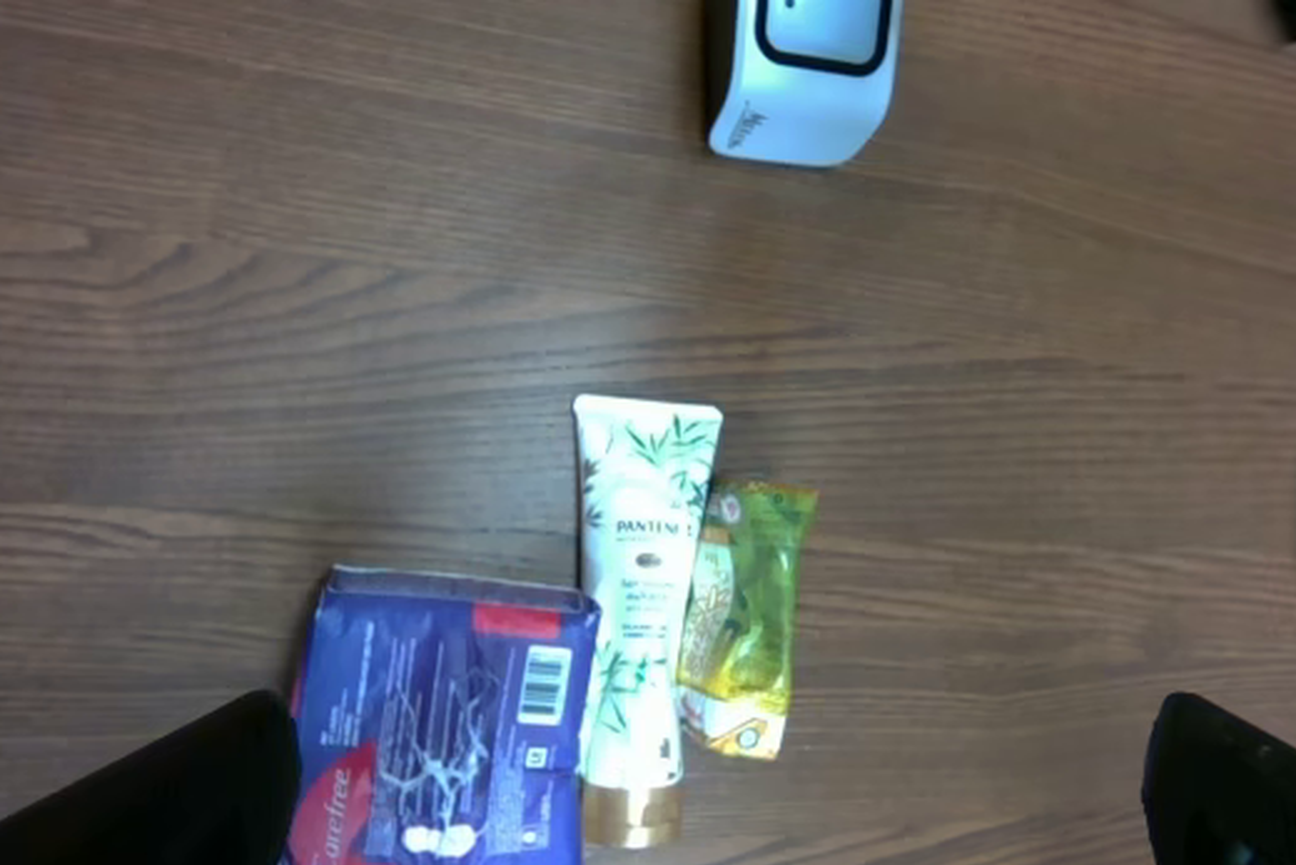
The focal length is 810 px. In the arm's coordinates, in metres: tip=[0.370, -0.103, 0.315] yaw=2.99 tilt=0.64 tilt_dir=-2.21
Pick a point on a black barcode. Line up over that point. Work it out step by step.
Black barcode: pixel (547, 669)
Spot straight below the gripper: (495, 586)
Gap right in the picture ≈ 0.022 m
Gap up in the picture ≈ -0.035 m
Picture right, in the arm's axes = (cos(yaw), sin(yaw)) = (cos(2.99), sin(2.99)) = (-0.989, 0.151)
Picture up, in the arm's axes = (-sin(yaw), cos(yaw)) = (-0.151, -0.989)
Move = gap right × picture right + gap up × picture up = 0.022 × (-0.989, 0.151) + (-0.035) × (-0.151, -0.989) = (-0.016, 0.038) m
New position = tip + move = (0.370, -0.103) + (-0.016, 0.038) = (0.354, -0.065) m
Distance to move = √((-0.016)² + 0.038²) = 0.041 m
Lined up before moving (within 0.02 m)? 0.041 ≥ 0.02, so no
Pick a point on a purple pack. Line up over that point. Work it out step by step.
Purple pack: pixel (442, 686)
Spot straight below the gripper: (495, 586)
Gap right in the picture ≈ -0.021 m
Gap up in the picture ≈ -0.041 m
Picture right, in the arm's axes = (cos(yaw), sin(yaw)) = (cos(2.99), sin(2.99)) = (-0.989, 0.151)
Picture up, in the arm's axes = (-sin(yaw), cos(yaw)) = (-0.151, -0.989)
Move = gap right × picture right + gap up × picture up = -0.021 × (-0.989, 0.151) + (-0.041) × (-0.151, -0.989) = (0.027, 0.037) m
New position = tip + move = (0.370, -0.103) + (0.027, 0.037) = (0.397, -0.066) m
Distance to move = √(0.027² + 0.037²) = 0.046 m
Lined up before moving (within 0.02 m)? 0.046 ≥ 0.02, so no
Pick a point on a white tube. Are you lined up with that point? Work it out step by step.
White tube: pixel (646, 439)
Spot straight below the gripper: (495, 586)
Gap right in the picture ≈ 0.074 m
Gap up in the picture ≈ 0.072 m
Picture right, in the arm's axes = (cos(yaw), sin(yaw)) = (cos(2.99), sin(2.99)) = (-0.989, 0.151)
Picture up, in the arm's axes = (-sin(yaw), cos(yaw)) = (-0.151, -0.989)
Move = gap right × picture right + gap up × picture up = 0.074 × (-0.989, 0.151) + 0.072 × (-0.151, -0.989) = (-0.084, -0.060) m
New position = tip + move = (0.370, -0.103) + (-0.084, -0.060) = (0.286, -0.163) m
Distance to move = √((-0.084)² + (-0.060)²) = 0.103 m
Lined up (within 0.02 m)? 0.103 ≥ 0.02, so no
